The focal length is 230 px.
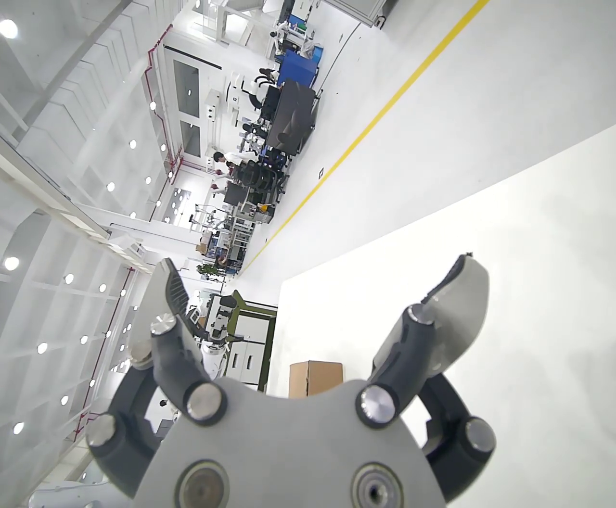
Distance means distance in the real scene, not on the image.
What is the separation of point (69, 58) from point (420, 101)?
17.717ft

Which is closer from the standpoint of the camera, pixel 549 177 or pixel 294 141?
pixel 549 177

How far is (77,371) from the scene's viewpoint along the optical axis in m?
4.783

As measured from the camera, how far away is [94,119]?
3.912 m

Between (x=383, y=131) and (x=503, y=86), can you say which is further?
(x=383, y=131)

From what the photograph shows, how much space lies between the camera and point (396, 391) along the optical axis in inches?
2.40

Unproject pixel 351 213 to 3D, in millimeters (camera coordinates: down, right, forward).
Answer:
(-225, 367, 1736)

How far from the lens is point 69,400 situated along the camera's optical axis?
14.989 ft

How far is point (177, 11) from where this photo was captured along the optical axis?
4.677 metres

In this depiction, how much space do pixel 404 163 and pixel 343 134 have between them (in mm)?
1068

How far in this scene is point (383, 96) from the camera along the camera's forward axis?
5.762ft

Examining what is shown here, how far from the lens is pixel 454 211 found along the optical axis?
0.318 meters

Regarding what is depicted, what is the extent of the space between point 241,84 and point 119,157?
13.370ft

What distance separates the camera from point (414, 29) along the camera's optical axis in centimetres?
162.6

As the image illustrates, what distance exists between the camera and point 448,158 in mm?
1075

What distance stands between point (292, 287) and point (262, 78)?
318.4 centimetres

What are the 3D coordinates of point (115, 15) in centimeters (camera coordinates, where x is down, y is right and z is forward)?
(-419.0, -343.1, 368.0)

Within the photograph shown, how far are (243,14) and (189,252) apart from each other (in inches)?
213.32

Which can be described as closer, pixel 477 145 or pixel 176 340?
pixel 176 340

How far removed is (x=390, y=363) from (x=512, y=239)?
271 mm

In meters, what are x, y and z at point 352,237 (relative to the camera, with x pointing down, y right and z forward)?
(-0.038, 0.351, 1.630)

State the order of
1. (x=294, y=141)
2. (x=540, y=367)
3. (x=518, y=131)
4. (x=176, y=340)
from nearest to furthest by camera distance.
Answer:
1. (x=176, y=340)
2. (x=540, y=367)
3. (x=518, y=131)
4. (x=294, y=141)

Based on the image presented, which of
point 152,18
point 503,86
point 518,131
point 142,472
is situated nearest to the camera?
point 142,472
